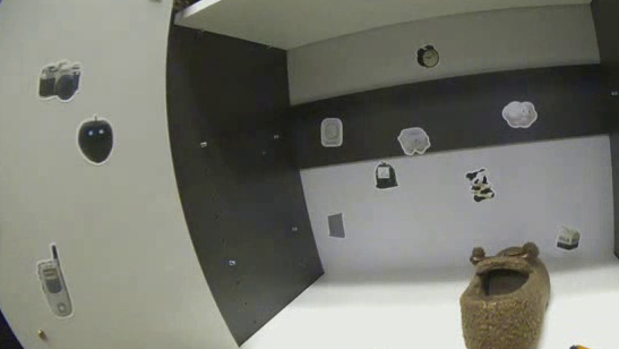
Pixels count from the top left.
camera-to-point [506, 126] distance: 48 cm.
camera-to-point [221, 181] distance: 50 cm.
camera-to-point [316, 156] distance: 65 cm.
